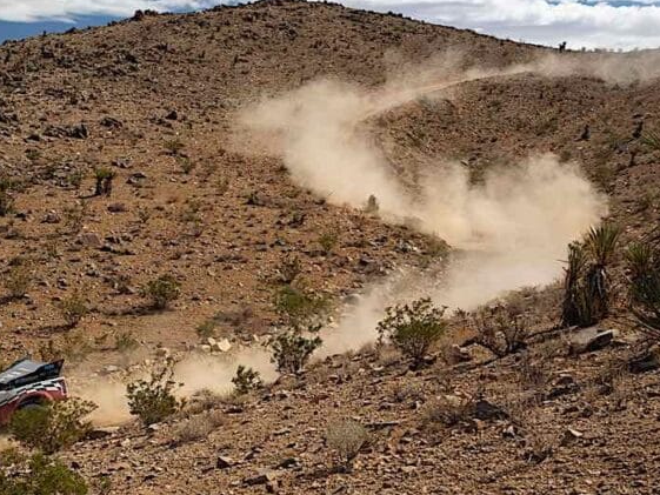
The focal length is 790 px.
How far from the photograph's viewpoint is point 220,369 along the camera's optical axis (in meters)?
20.4

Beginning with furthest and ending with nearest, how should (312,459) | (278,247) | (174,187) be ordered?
1. (174,187)
2. (278,247)
3. (312,459)

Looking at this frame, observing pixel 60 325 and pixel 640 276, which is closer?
pixel 640 276

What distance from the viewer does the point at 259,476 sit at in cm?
1002

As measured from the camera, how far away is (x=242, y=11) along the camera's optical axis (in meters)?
70.4

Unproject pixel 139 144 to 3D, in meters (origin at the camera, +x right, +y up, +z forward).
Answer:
(-9.91, 5.38, 40.50)

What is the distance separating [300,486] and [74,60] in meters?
49.6

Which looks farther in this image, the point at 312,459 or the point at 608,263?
the point at 608,263

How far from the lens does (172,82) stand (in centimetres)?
5208

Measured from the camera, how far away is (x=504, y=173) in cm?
4455

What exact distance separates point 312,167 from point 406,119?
38.7 feet

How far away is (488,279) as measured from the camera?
2888 cm

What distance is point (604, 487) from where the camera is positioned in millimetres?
7746

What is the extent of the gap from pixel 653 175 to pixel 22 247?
2754cm

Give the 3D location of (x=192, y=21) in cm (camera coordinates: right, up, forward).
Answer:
(-1156, 1886, 6597)

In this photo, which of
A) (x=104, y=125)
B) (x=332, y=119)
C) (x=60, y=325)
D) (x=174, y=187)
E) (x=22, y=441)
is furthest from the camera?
(x=332, y=119)

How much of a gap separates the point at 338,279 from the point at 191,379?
9.31 metres

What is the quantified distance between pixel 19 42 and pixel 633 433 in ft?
198

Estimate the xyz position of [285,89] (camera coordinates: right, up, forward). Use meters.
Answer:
(-3.14, 10.80, 54.64)

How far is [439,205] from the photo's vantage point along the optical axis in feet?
132

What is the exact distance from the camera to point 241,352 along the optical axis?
21617mm

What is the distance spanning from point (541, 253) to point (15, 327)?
20.9 metres
